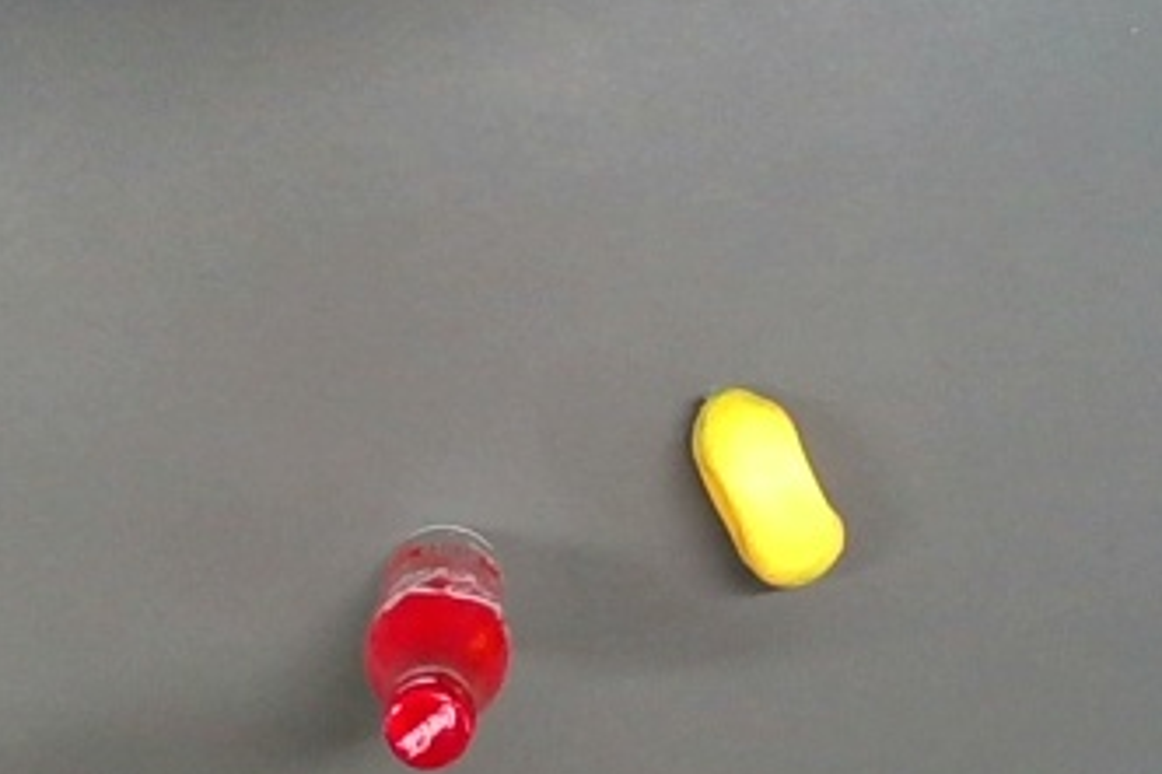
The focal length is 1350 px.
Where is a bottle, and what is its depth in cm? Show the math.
Position in the image: (442, 621)
Edges: (369, 647), (509, 647)
Size in the image = 509 - 369 = 140 px
True size ≈ 4.9 cm
Depth = focal length × true size / size in the image = 1350 × 4.9 / 140 = 47.3 cm
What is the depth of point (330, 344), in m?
0.57
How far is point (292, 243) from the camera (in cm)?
56.1
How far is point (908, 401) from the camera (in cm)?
58.1
